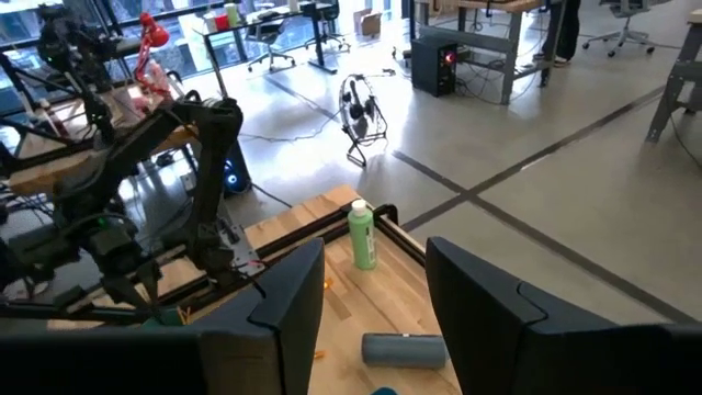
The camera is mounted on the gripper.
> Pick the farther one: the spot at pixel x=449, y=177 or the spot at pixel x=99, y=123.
spot at pixel x=449, y=177
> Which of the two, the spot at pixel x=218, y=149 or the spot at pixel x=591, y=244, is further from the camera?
spot at pixel x=591, y=244
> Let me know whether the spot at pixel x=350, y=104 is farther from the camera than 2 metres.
Yep.
